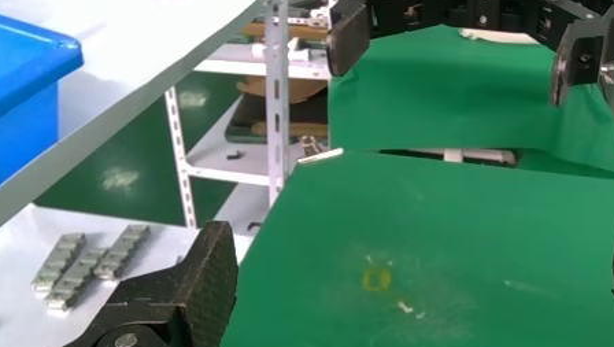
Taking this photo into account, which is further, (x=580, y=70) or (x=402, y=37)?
(x=402, y=37)

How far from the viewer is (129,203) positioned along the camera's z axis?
2.252 metres

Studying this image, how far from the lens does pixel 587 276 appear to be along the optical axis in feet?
2.244

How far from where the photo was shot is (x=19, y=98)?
33.9cm

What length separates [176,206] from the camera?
2.233m

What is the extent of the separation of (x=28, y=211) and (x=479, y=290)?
2.503 ft

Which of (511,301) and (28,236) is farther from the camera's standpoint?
(28,236)

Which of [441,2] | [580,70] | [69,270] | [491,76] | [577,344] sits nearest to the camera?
[580,70]

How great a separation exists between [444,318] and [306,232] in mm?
220

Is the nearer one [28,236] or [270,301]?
[270,301]

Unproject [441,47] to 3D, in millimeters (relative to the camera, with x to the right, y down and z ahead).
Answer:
(328, -303, 1418)

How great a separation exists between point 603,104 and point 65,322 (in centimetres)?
117.5

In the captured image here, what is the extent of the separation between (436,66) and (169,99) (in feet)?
2.642

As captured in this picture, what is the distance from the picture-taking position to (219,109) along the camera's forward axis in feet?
9.471

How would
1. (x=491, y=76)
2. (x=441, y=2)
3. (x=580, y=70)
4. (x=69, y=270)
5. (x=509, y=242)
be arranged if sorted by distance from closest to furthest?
(x=580, y=70)
(x=441, y=2)
(x=509, y=242)
(x=69, y=270)
(x=491, y=76)

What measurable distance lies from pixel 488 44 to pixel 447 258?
34.19 inches

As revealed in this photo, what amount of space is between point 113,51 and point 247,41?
1.276m

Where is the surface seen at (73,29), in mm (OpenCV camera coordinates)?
(-197, -123, 545)

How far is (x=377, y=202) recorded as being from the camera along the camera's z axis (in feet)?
2.710

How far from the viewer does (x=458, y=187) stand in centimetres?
85.5

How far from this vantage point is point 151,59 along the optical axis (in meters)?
0.518

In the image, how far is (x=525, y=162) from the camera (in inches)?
55.23

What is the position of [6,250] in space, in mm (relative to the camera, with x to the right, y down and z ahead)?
(-450, 118, 960)
